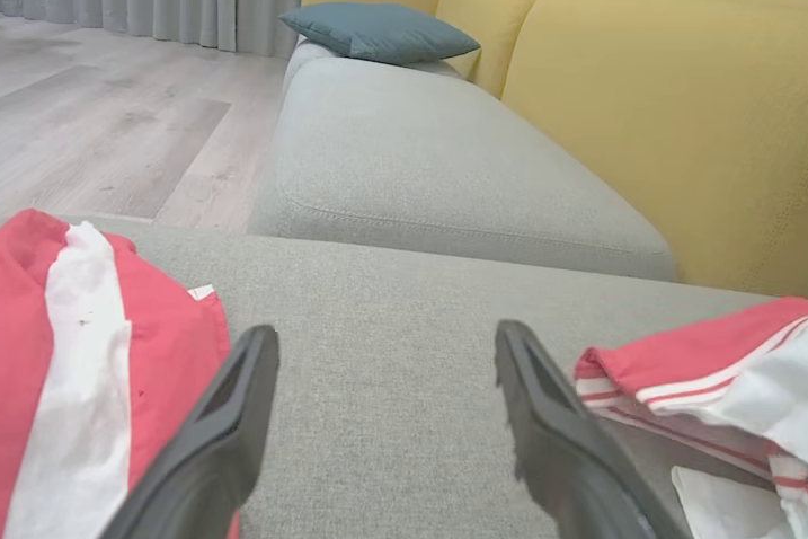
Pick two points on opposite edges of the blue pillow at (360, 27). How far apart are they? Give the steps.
True span ≈ 64.2 cm
Opposite edges: (281, 15), (478, 47)
Span in pixels = √((478 - 281)² + (47 - 15)²) = 200 px
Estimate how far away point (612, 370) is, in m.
0.288
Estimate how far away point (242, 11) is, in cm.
335.0
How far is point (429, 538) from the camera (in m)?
0.227
